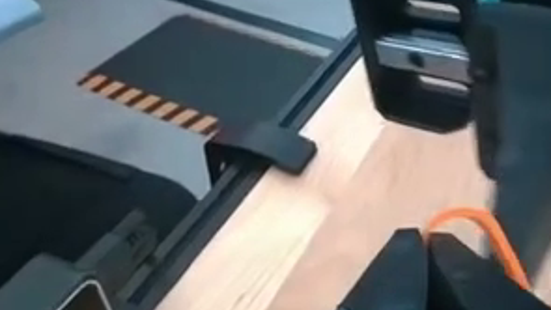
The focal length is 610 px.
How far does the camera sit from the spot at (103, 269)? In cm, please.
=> The depth is 25.4 cm.
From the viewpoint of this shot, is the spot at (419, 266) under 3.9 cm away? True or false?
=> False.
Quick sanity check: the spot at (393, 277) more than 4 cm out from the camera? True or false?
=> True.
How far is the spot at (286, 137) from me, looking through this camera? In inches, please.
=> 13.9 in.
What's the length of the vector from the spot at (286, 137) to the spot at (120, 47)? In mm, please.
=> Around 1684 mm.
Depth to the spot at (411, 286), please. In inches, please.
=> Estimated at 3.1 in.
